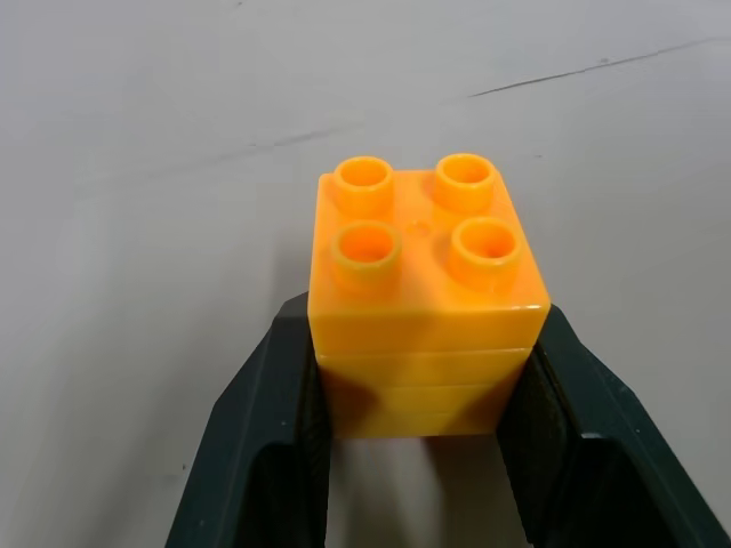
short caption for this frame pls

Toy block between dark gripper fingers

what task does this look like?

The gripper seems to be grasping or handling a toy building block.

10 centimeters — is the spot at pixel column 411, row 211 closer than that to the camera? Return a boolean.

true

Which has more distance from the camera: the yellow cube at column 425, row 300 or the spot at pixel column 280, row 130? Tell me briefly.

The spot at pixel column 280, row 130 sits farther back.

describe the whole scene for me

A yellow-orange toy building block with four round hollow studs on top sits between two dark gripper fingers. Behind it is a plain light grey surface with a few dark scuff marks and soft shadows.

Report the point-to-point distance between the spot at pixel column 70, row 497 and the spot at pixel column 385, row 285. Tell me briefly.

Roughly 8 centimeters in a straight line.

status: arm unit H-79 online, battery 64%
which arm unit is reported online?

H-79

